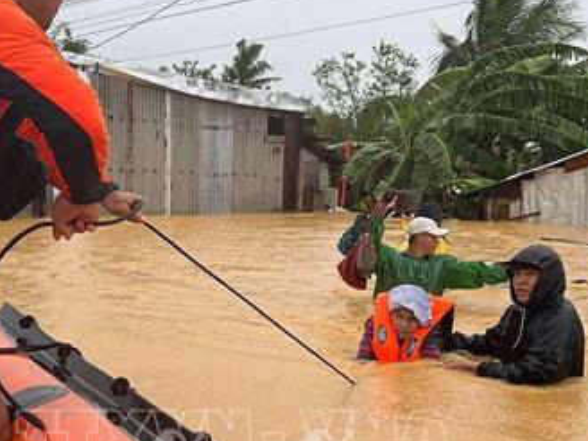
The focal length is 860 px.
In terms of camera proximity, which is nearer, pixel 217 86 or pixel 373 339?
pixel 373 339

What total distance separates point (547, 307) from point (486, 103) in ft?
43.3

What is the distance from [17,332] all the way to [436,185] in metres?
14.7

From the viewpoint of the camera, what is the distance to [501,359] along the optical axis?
17.0 ft

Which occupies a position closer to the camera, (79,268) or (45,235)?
(79,268)

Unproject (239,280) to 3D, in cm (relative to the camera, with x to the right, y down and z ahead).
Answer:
(-58, 63, 903)

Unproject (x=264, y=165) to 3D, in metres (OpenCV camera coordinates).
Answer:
(-0.72, -1.32, 20.75)

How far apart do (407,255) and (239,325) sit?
1.58 meters

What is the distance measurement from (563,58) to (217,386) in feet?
50.1

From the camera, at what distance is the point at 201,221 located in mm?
17294

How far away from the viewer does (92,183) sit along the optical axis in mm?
1774

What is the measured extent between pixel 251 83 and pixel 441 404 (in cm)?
2869

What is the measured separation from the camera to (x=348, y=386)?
15.9 ft

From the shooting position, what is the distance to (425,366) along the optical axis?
508cm

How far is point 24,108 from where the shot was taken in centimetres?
158

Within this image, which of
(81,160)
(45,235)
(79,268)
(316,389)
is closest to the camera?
(81,160)

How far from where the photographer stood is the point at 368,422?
4274 mm

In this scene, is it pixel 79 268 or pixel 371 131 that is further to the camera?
pixel 371 131

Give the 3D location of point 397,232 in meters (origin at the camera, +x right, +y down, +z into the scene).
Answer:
(1.80, 0.20, 15.37)

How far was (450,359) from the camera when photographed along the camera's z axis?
513 cm

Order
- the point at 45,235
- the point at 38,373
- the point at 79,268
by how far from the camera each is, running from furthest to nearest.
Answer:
the point at 45,235 → the point at 79,268 → the point at 38,373

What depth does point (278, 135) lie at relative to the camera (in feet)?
69.4

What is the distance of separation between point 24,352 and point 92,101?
4.24ft
